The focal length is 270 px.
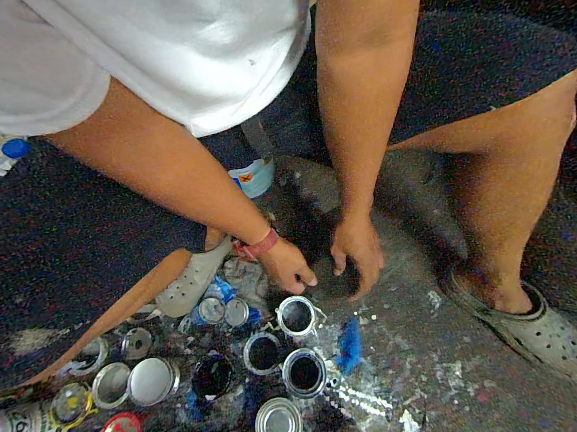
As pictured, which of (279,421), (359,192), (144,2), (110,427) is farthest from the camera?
(110,427)

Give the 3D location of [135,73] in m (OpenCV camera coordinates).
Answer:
(-0.127, -0.119, 0.221)

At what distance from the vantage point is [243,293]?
1.997 feet

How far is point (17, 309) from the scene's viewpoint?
205mm

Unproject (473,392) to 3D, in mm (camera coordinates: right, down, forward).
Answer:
(364, 347, 522)

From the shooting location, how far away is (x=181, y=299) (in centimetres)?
60.5

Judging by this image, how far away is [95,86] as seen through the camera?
0.195 meters

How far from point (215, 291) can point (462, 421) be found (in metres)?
0.566

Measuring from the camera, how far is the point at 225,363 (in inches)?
22.46

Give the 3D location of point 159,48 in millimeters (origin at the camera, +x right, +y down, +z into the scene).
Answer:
(-106, -139, 220)

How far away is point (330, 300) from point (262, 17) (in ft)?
1.818

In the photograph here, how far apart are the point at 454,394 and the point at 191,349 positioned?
55.4 centimetres

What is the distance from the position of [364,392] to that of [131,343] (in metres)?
0.493

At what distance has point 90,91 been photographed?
19.3 cm

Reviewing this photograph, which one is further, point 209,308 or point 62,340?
point 209,308

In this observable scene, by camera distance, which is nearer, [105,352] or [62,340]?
[62,340]

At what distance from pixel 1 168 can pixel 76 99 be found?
595 mm

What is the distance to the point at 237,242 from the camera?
420 millimetres

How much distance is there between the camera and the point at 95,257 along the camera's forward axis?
0.842ft

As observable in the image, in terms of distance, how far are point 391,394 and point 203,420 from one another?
38.1cm

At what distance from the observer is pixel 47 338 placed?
212 mm

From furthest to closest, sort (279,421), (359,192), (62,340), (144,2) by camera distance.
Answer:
(279,421) > (359,192) > (62,340) > (144,2)

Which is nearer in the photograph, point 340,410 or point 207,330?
point 340,410
